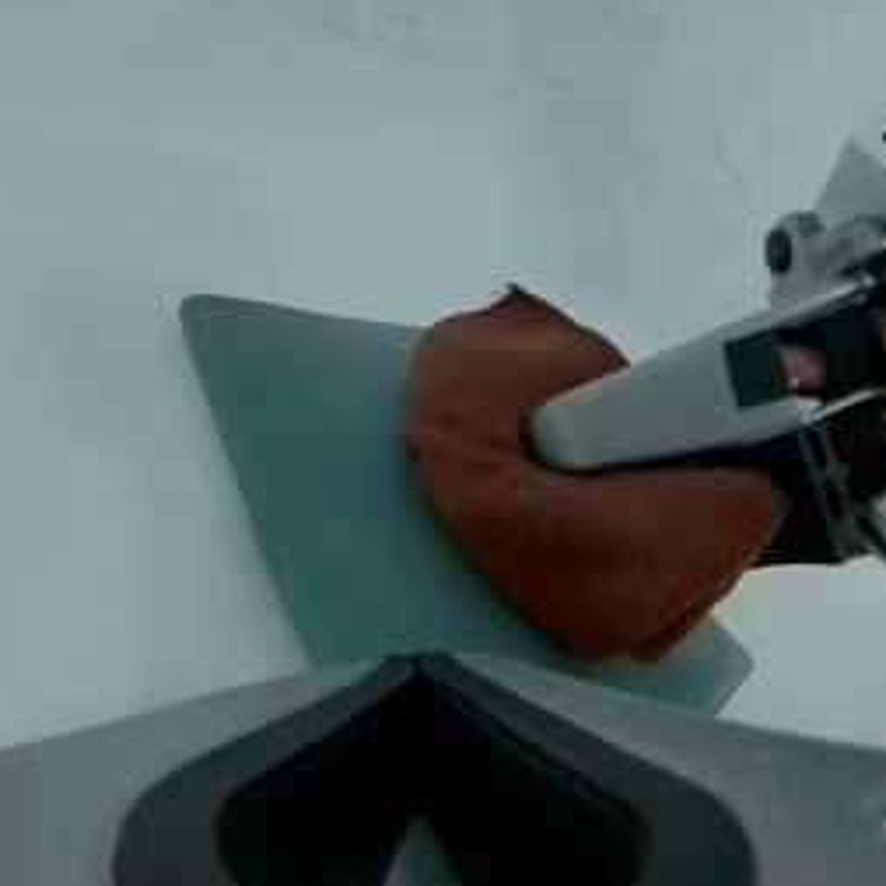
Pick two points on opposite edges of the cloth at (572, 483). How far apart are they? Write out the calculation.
Actual size ≈ 12.6 cm
Endpoints: (418, 352), (714, 604)
Size in pixels = √((714 - 418)² + (604 - 352)²) = 389 px
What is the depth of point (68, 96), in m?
0.277
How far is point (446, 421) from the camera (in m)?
0.173
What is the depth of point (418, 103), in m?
0.447
